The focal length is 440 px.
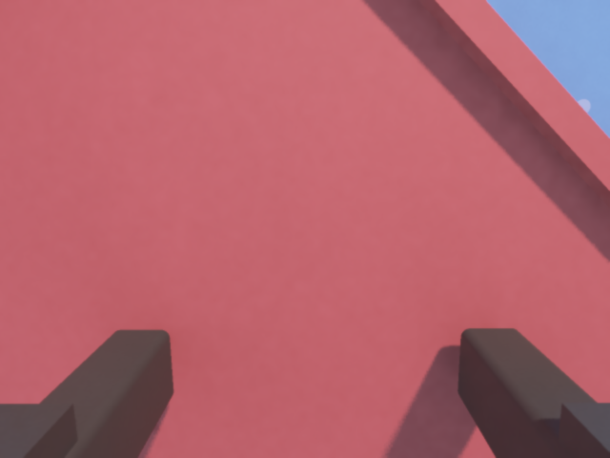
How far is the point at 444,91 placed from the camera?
0.100m

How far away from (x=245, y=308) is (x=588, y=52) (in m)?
0.099

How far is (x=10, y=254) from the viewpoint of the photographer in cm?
11.0

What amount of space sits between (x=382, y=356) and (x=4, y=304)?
97 millimetres

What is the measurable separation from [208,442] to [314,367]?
36mm

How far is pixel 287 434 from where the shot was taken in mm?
119

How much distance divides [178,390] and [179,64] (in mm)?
81

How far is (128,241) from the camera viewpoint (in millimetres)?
109

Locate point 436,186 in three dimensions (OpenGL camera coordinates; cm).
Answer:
(3.1, 1.0, -10.4)

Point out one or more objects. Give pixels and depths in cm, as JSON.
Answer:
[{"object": "tray", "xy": [294, 214], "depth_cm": 10.6}]

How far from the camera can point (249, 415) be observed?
0.387 feet

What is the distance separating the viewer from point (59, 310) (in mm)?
113

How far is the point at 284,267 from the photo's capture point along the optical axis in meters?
0.109

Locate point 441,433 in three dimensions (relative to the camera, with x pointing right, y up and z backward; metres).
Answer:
(0.036, -0.054, -0.117)

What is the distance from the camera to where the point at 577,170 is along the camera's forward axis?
0.333ft
